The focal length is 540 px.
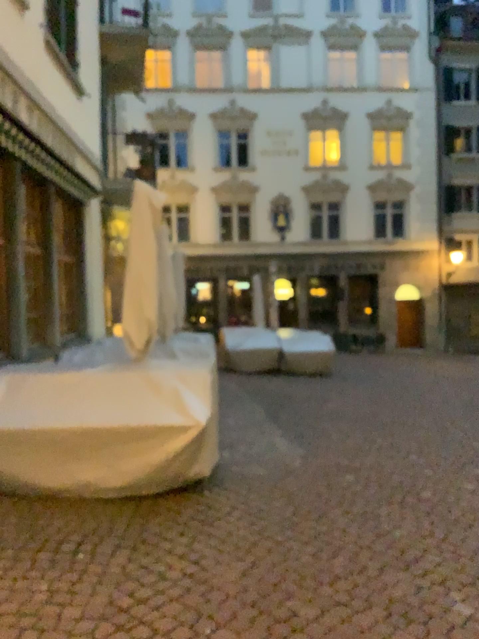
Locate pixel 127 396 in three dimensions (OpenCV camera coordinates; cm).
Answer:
(-82, 63, 400)

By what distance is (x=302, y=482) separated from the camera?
14.4ft

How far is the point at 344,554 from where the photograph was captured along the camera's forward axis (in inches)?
125

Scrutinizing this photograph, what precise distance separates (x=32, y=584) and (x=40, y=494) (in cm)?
124

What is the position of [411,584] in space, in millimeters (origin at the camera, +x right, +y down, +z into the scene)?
(915, 1434, 2852)

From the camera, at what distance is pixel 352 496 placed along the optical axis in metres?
4.13

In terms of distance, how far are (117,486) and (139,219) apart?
2038mm

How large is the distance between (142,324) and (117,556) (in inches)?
73.8

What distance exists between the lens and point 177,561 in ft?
9.74

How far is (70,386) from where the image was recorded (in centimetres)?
407

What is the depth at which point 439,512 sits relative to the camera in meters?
3.90

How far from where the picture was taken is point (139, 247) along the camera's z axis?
4.34 metres

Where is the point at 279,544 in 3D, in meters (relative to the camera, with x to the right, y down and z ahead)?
(0.25, 1.39, 3.25)

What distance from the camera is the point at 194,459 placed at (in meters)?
3.96

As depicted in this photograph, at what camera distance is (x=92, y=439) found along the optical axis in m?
3.83

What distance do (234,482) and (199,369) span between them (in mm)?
945
